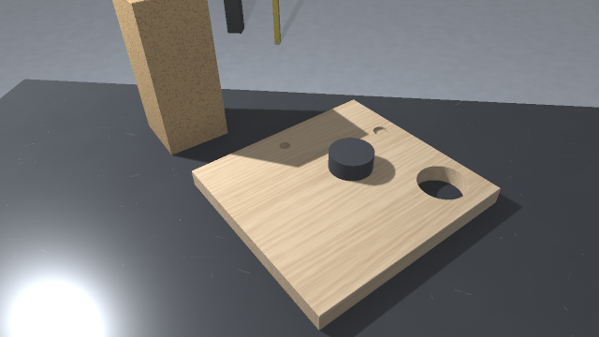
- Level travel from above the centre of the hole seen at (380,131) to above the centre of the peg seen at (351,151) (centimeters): 6.9
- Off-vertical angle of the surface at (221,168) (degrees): 90
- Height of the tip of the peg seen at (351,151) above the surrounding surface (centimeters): 1.9
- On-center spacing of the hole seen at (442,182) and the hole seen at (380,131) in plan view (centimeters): 9.5
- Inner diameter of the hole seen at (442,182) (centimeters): 4.7
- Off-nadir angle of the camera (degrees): 50
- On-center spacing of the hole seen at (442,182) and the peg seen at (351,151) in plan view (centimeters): 8.7
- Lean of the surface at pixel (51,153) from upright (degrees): 90
